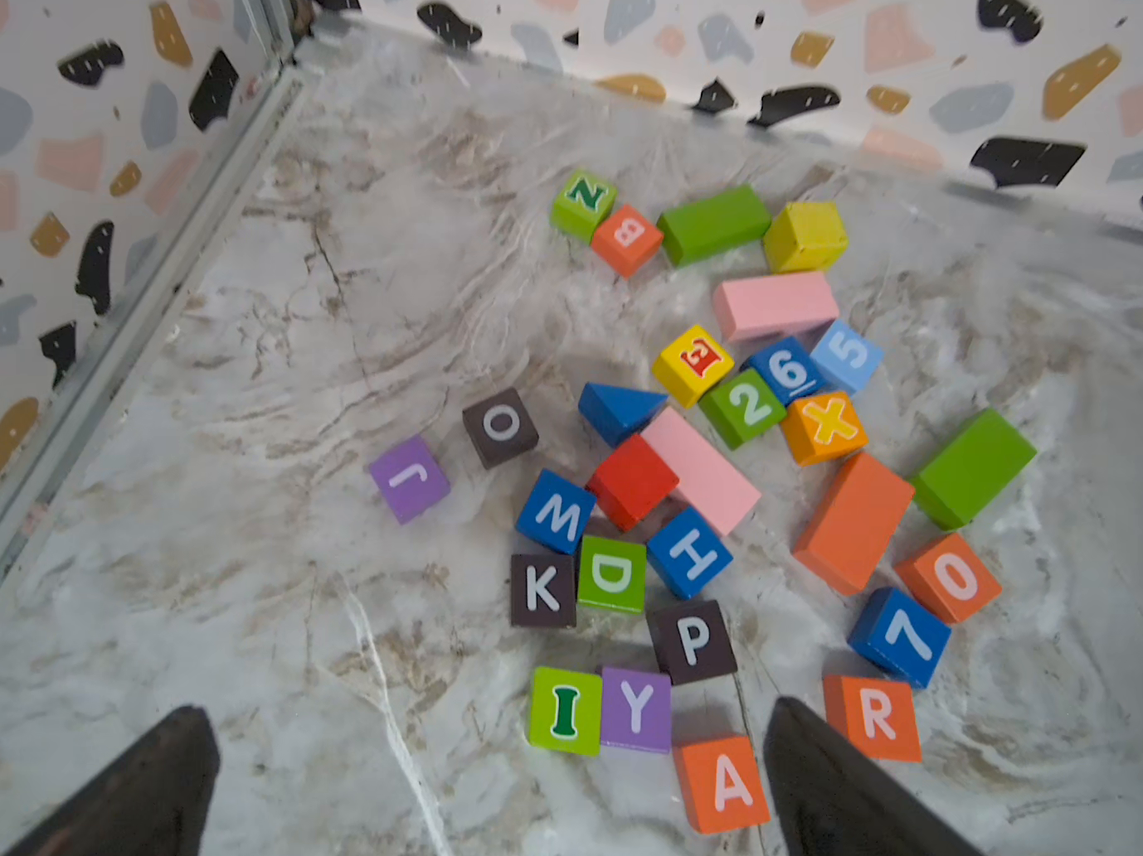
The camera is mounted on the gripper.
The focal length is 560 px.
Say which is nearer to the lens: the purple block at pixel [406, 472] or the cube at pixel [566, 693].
Should be the cube.

